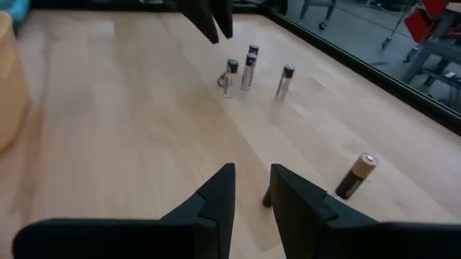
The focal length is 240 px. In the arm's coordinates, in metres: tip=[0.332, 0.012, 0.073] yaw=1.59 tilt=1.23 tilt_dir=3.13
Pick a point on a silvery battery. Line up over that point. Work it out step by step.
Silvery battery: at (289, 69)
Where the gripper would land: (237, 249)
Error right in the image ≈ 0.062 m
Error up in the image ≈ 0.198 m
Image right, in the arm's axes = (cos(yaw), sin(yaw)) = (cos(1.59), sin(1.59)) = (-0.019, 1.000)
Image up, in the arm's axes = (-sin(yaw), cos(yaw)) = (-1.000, -0.019)
Move = error right · image right + error up · image up = 0.062 · (-0.019, 1.000) + 0.198 · (-1.000, -0.019) = (-0.199, 0.058) m
New position = tip + move = (0.332, 0.012) + (-0.199, 0.058) = (0.133, 0.070) m
Distance to move = √((-0.199)² + 0.058²) = 0.207 m
Lined up to begin with (within 0.02 m)? 0.207 ≥ 0.02, so no
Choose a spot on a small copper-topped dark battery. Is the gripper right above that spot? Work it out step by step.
Small copper-topped dark battery: at (365, 164)
Where the gripper would land: (237, 249)
Error right in the image ≈ 0.096 m
Error up in the image ≈ 0.049 m
Image right, in the arm's axes = (cos(yaw), sin(yaw)) = (cos(1.59), sin(1.59)) = (-0.019, 1.000)
Image up, in the arm's axes = (-sin(yaw), cos(yaw)) = (-1.000, -0.019)
Move = error right · image right + error up · image up = 0.096 · (-0.019, 1.000) + 0.049 · (-1.000, -0.019) = (-0.051, 0.095) m
New position = tip + move = (0.332, 0.012) + (-0.051, 0.095) = (0.281, 0.107) m
Distance to move = √((-0.051)² + 0.095²) = 0.108 m
Lined up (within 0.02 m)? 0.108 ≥ 0.02, so no
